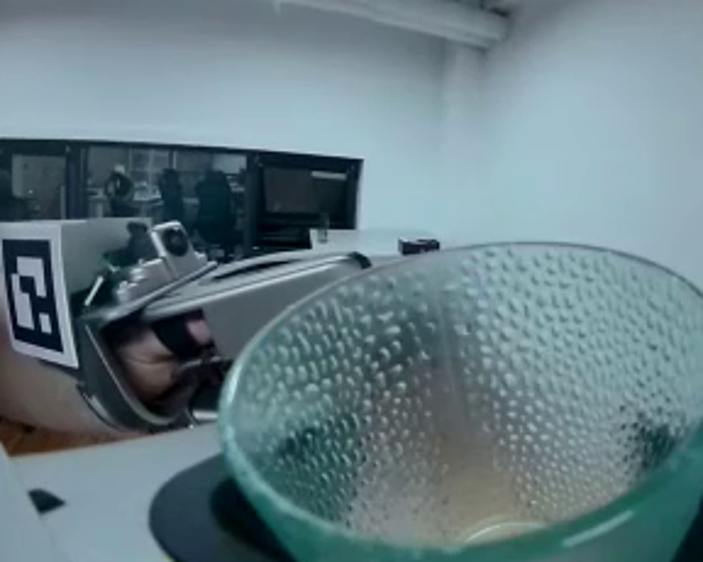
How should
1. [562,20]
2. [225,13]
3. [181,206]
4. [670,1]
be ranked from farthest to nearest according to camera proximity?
1. [181,206]
2. [225,13]
3. [562,20]
4. [670,1]

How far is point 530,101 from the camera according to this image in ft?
6.041

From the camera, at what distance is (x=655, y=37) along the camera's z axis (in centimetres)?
90.0

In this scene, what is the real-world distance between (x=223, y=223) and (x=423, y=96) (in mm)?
2062

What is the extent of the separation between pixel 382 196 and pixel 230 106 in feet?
4.682

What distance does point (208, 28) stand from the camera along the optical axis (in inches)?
105.47

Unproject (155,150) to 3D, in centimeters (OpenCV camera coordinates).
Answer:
(-168.1, -100.5, 303.4)

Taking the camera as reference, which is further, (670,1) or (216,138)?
(216,138)

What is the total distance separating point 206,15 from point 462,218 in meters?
2.660

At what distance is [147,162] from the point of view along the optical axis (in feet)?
10.047

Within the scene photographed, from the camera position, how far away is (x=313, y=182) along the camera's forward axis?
3.515m

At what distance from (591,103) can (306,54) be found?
7.560ft

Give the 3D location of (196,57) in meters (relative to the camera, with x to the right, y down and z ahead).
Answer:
(-1.344, -1.686, 2.747)

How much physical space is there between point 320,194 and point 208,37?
1.650m

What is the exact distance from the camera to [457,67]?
2504mm

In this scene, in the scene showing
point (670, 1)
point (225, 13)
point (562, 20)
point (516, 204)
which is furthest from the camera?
point (225, 13)

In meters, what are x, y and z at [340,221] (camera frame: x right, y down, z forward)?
(-0.116, -0.564, 3.615)

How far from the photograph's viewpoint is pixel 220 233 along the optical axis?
3.440 metres

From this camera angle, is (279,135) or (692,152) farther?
(279,135)

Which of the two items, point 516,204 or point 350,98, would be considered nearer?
point 516,204

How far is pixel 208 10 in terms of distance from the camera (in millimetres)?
2637

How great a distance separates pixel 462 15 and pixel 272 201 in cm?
230.9

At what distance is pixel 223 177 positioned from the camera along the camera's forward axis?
3.246 metres
